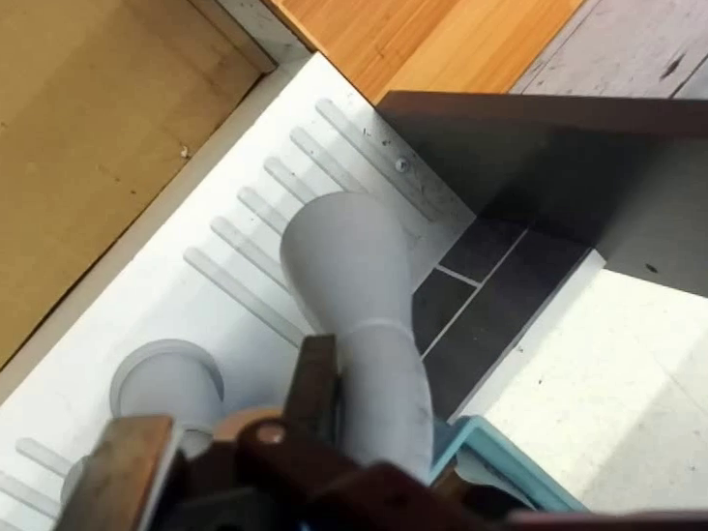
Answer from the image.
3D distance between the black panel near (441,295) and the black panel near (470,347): 5.1 centimeters.
